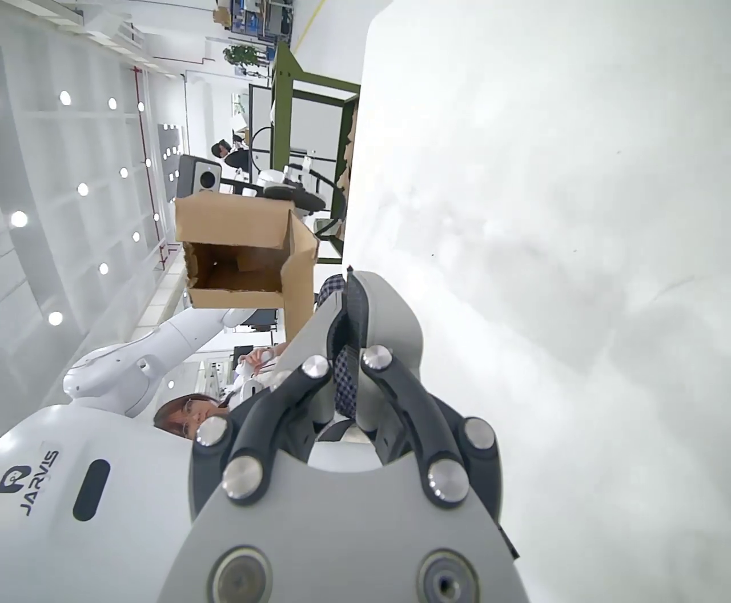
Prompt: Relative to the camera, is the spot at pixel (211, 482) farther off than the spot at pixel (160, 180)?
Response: no

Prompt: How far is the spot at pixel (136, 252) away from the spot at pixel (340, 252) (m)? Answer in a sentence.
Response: A string stretched from the spot at pixel (136, 252) to the spot at pixel (340, 252) would measure 6.23 metres.

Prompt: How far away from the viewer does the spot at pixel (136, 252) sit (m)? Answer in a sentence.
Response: Measured from the camera, the spot at pixel (136, 252) is 5.43 metres away.

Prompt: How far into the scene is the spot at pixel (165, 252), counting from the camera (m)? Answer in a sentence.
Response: Seen from the camera, the spot at pixel (165, 252) lies at a depth of 6.14 metres.

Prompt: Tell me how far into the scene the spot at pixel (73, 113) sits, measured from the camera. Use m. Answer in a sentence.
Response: The camera depth at the spot at pixel (73, 113) is 3.80 metres.

